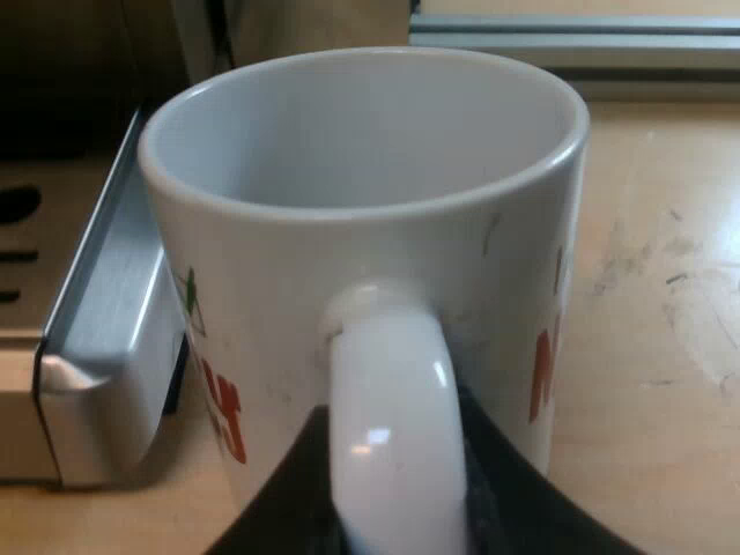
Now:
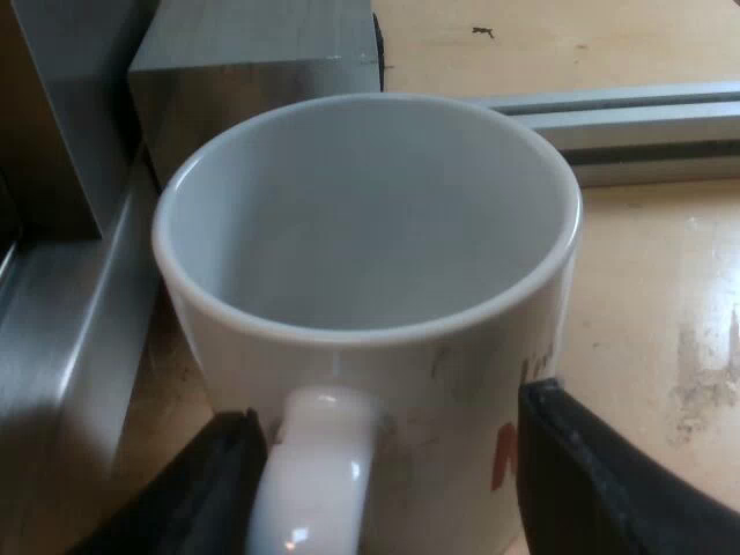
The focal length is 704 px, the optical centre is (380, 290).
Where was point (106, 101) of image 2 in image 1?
[196, 15]
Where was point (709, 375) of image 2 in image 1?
[628, 252]
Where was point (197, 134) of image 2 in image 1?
[259, 43]
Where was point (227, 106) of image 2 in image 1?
[283, 23]
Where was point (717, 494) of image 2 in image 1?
[611, 330]
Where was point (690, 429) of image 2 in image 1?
[604, 288]
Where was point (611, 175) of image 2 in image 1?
[590, 94]
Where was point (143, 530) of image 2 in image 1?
on the gripper
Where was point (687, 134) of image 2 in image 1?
[654, 64]
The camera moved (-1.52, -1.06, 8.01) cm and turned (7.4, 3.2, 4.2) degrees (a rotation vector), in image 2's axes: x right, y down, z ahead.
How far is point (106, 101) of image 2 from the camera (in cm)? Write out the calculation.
Same point in image 1: (196, 15)
Lens distortion: small
Corrected for the turn = (196, 15) rotated by (-7.4, -3.2, -4.2) degrees = (145, 127)
Parallax in x = 145 - 106 = 39 px
Pixels from centre = 145 - 380 = -235 px
Depth = (focal length * move right - pixels from centre * move ahead) / parallax = (704 * (-1.52) - (-235) * 8.01) / 39 = (-1070.08 - (-1882.35)) / 39 = 812.27 / 39 = 20.8 cm
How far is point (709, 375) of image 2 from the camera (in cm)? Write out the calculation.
Same point in image 1: (628, 252)
Lens distortion: small
Corrected for the turn = (628, 252) rotated by (-7.4, -3.2, -4.2) degrees = (584, 327)
Parallax in x = 584 - 709 = -125 px
Pixels from centre = 584 - 380 = 204 px
Depth = (focal length * move right - pixels from centre * move ahead) / parallax = (704 * (-1.52) - 204 * 8.01) / (-125) = (-1070.08 - 1634.04) / (-125) = -2704.12 / (-125) = 21.6 cm
